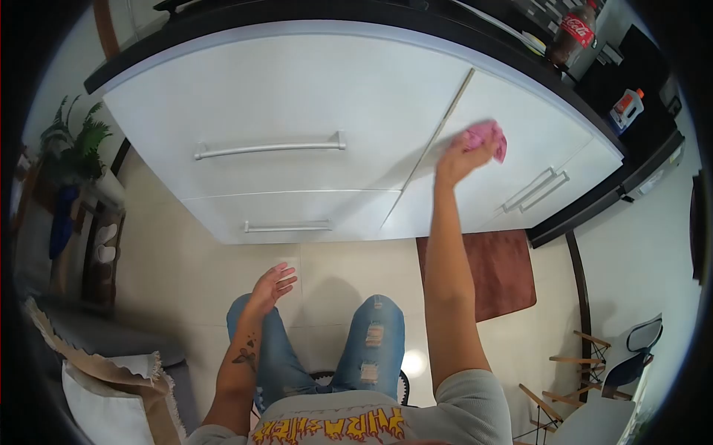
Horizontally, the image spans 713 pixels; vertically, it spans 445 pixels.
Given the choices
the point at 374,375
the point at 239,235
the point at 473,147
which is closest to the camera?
the point at 473,147

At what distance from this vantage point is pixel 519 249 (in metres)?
1.085

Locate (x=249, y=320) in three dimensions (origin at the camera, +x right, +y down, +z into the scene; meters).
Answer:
(-0.227, 0.192, 0.407)

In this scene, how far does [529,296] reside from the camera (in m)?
0.966

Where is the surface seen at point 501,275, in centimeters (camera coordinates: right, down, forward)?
(72.5, 24.2, 98.0)

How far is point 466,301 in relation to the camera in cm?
31.0

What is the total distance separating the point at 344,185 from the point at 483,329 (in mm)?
927

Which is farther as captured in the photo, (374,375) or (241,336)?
(374,375)

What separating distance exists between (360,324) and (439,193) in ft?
1.386

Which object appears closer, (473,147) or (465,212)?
(473,147)

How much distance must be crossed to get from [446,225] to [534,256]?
118.1 cm

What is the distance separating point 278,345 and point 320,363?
1.169 feet

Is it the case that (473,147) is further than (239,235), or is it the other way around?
(239,235)

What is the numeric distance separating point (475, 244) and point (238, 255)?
1089 millimetres

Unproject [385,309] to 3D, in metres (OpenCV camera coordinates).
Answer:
(0.078, 0.234, 0.627)

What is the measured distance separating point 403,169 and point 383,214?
0.220m

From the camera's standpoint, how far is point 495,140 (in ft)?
1.169

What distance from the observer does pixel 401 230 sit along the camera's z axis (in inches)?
30.41

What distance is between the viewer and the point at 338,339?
80.8 centimetres

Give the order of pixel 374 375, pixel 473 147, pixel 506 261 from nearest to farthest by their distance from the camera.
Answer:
pixel 473 147
pixel 374 375
pixel 506 261

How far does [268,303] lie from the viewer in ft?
1.540

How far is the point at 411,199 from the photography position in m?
0.609

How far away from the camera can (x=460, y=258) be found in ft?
1.147
